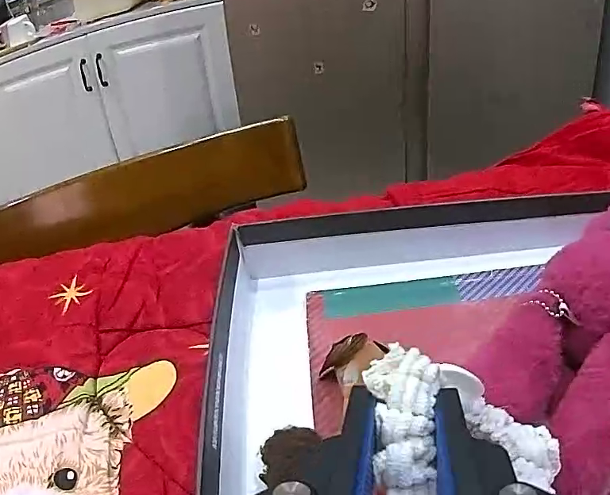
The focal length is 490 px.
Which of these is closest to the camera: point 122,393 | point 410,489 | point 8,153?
point 410,489

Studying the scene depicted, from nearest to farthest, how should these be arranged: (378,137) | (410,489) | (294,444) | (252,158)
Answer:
(410,489), (294,444), (252,158), (378,137)

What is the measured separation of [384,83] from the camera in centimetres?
105.7

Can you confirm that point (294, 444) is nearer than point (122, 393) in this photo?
Yes

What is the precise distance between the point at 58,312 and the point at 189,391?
0.127 m

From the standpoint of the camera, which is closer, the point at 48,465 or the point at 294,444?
the point at 294,444

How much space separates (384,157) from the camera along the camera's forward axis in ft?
3.843

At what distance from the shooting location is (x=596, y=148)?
1.146 ft

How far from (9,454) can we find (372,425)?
0.732 ft

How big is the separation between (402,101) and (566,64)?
17.00 inches

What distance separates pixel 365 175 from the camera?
1199 millimetres

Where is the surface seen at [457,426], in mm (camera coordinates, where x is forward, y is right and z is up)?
(93, 31, -37)

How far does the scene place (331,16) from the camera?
0.961m

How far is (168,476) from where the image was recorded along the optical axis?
199mm

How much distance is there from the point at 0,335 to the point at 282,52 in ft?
2.888

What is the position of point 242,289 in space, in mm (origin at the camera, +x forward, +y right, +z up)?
(260, -34, -22)

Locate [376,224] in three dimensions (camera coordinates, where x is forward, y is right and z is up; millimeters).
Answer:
(272, 40, 13)

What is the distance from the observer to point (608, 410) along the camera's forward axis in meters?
0.133

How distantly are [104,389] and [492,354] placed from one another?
19.8 centimetres

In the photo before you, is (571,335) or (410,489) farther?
(571,335)

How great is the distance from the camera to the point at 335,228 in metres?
0.273

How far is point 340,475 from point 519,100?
1.191 m

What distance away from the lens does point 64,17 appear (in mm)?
1412
